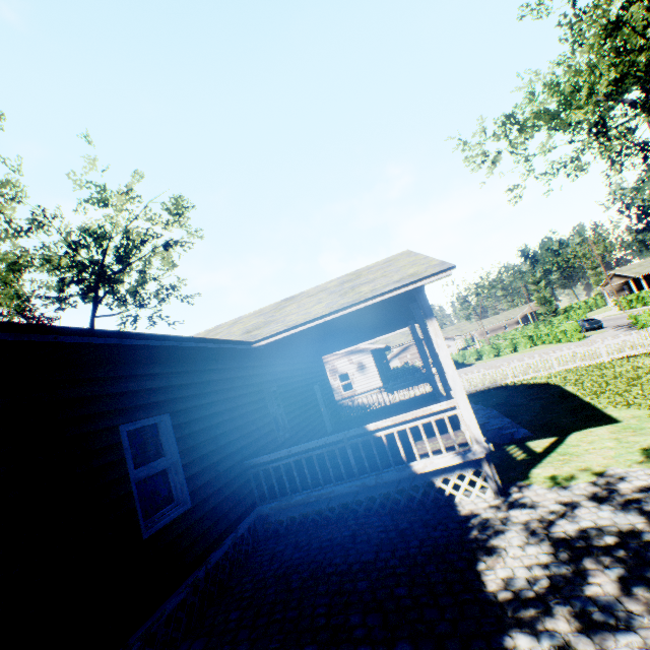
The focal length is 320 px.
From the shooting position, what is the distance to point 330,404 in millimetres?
15891

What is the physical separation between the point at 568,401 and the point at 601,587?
9.42m

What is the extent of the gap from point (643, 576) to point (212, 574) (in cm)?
592

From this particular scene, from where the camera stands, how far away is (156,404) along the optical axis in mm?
5543

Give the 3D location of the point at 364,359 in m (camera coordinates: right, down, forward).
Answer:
(3.03, 2.64, 25.20)

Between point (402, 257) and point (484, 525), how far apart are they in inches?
293

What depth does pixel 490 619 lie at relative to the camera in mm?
3527

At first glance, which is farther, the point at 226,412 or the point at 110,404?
the point at 226,412

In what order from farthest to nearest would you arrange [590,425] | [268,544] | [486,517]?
[590,425] → [268,544] → [486,517]

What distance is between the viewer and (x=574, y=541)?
14.4ft

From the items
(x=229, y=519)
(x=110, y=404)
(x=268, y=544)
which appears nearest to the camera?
(x=110, y=404)

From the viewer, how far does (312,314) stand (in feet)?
23.3

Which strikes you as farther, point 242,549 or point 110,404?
point 242,549

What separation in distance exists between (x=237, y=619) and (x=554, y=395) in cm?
1323

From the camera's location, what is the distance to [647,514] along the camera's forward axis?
4598 millimetres

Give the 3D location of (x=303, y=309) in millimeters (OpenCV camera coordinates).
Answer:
(-562, -405, 8367)

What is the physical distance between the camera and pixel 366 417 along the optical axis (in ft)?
49.8

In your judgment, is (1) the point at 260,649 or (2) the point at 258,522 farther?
(2) the point at 258,522

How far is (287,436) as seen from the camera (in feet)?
32.8

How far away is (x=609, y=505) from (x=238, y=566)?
253 inches

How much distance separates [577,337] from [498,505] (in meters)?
36.4

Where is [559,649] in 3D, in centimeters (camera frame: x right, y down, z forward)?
(218, 302, 303)

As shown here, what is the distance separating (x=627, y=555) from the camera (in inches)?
156
